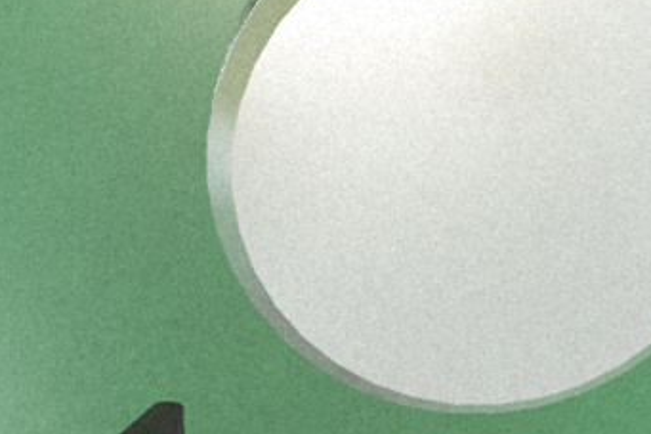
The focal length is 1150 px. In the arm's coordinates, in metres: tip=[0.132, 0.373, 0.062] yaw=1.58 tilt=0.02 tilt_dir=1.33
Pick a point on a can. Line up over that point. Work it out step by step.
Can: at (482, 142)
Spot straight below the gripper: (409, 197)
Error right in the image ≈ 0.010 m
Error up in the image ≈ 0.009 m
Image right, in the arm's axes = (cos(yaw), sin(yaw)) = (cos(1.58), sin(1.58)) = (-0.009, 1.000)
Image up, in the arm's axes = (-sin(yaw), cos(yaw)) = (-1.000, -0.009)
Move = error right × image right + error up × image up = 0.010 × (-0.009, 1.000) + 0.009 × (-1.000, -0.009) = (-0.009, 0.010) m
New position = tip + move = (0.132, 0.373) + (-0.009, 0.010) = (0.123, 0.383) m
Length of the move = √((-0.009)² + 0.010²) = 0.013 m
Lined up to begin with (within 0.02 m)? 0.013 < 0.02, so yes
